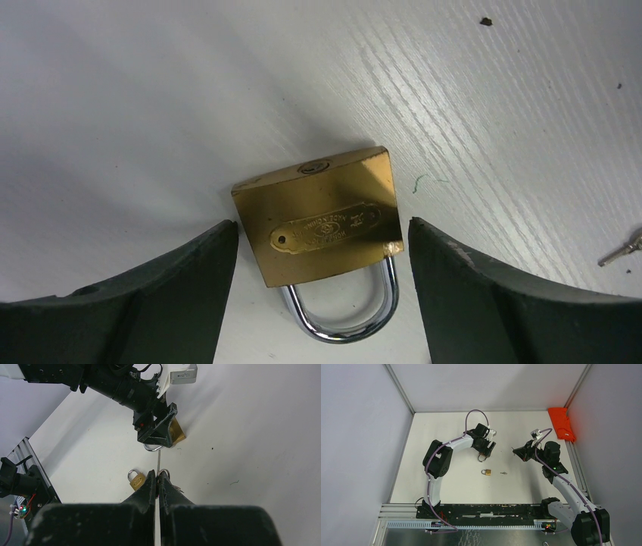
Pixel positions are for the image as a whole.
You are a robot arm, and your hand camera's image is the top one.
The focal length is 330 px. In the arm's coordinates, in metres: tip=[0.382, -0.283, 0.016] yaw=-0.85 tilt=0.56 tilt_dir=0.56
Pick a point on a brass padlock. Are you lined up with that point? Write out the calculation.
Brass padlock: at (322, 217)
Spot straight below the gripper: (321, 224)
Gap right in the image ≈ -0.001 m
Gap up in the image ≈ 0.008 m
Image right, in the arm's axes = (cos(yaw), sin(yaw)) = (cos(-0.85), sin(-0.85)) = (0.660, -0.751)
Image up, in the arm's axes = (-sin(yaw), cos(yaw)) = (0.751, 0.660)
Move = gap right × image right + gap up × image up = -0.001 × (0.660, -0.751) + 0.008 × (0.751, 0.660) = (0.005, 0.006) m
Goal = tip + move = (0.382, -0.283) + (0.005, 0.006) = (0.387, -0.277) m
Distance to move = √(0.005² + 0.006²) = 0.008 m
Lined up (within 0.02 m)? 0.008 < 0.02, so yes
